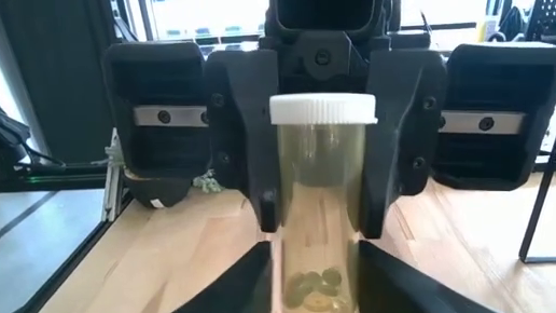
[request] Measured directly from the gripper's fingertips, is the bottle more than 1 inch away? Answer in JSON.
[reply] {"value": true}
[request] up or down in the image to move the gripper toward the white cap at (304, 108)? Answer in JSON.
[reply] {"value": "up"}
